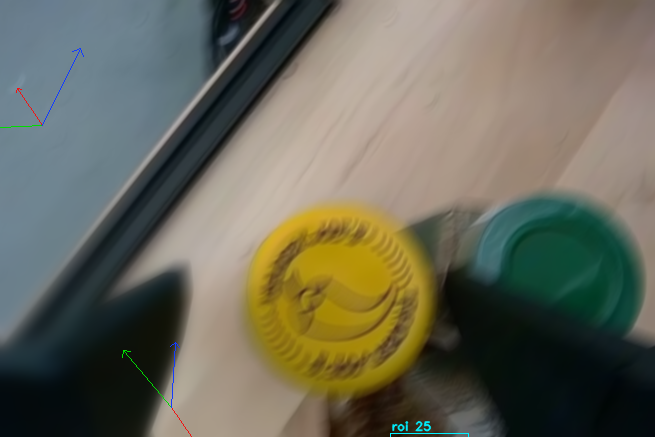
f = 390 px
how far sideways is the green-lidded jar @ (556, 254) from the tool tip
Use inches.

right: 2.3 in

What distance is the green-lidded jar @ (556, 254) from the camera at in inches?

3.8 in

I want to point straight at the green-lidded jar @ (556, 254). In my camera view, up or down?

up

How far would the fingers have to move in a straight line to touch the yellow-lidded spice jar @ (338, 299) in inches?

0.7 in

